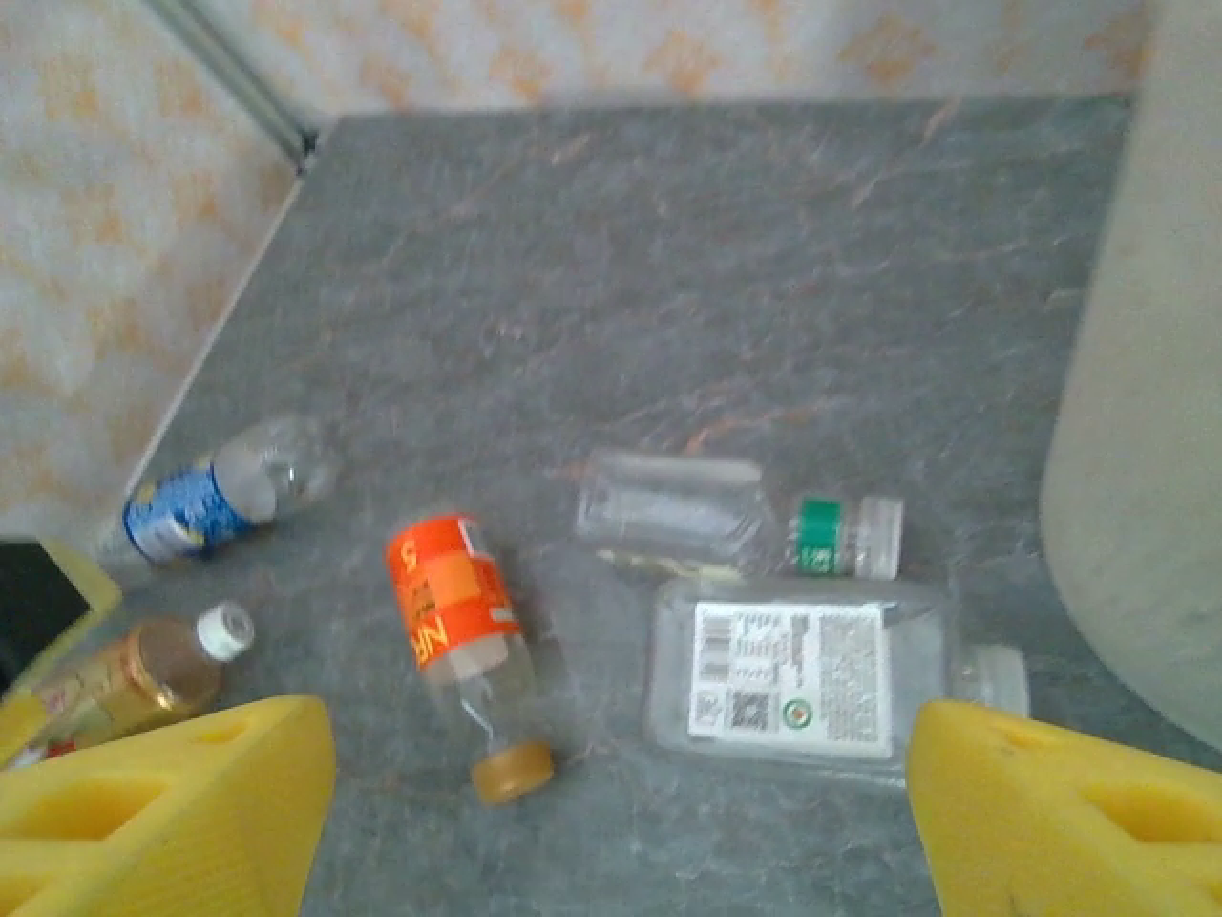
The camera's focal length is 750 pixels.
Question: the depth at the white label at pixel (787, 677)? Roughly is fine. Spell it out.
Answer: Thirty-three centimetres.

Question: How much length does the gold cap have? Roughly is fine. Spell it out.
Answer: Four centimetres.

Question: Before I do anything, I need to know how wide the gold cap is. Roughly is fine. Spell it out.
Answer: Two centimetres.

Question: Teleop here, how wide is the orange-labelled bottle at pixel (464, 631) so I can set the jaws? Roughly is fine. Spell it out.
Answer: Five centimetres.

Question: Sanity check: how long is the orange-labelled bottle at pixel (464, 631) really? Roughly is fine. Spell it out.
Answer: Fifteen centimetres.

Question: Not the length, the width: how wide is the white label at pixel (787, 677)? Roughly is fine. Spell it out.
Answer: Nine centimetres.

